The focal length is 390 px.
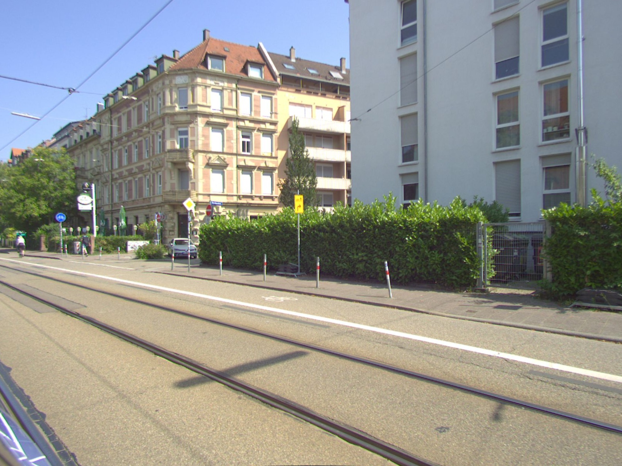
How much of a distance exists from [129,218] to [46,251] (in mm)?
10426

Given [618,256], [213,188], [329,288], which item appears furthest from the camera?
[213,188]

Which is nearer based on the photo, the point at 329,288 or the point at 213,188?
the point at 329,288

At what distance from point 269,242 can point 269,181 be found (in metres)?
22.3

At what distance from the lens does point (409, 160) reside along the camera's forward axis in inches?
701

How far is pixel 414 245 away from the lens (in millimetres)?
10954

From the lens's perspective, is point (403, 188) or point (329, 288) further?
point (403, 188)

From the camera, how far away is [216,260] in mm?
18012

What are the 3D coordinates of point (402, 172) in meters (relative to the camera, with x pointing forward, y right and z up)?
(18.01, 4.28, 2.76)

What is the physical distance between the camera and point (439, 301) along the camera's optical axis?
31.2 feet

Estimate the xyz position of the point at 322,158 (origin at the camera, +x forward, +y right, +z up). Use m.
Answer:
(37.90, 1.17, 7.08)

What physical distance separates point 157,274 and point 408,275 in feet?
39.2

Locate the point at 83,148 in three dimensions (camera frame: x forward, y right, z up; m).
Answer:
(49.62, -28.99, 10.41)

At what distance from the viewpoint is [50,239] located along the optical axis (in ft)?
139

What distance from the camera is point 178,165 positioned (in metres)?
33.8

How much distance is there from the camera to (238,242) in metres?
16.9

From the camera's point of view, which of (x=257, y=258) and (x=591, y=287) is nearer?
(x=591, y=287)

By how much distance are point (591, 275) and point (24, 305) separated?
1279cm

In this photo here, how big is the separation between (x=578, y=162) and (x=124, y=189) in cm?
4097

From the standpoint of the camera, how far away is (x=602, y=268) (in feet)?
26.7

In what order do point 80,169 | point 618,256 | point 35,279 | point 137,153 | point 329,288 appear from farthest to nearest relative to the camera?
point 80,169 > point 137,153 > point 35,279 > point 329,288 > point 618,256

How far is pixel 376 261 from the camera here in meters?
11.9

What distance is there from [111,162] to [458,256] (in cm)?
4346
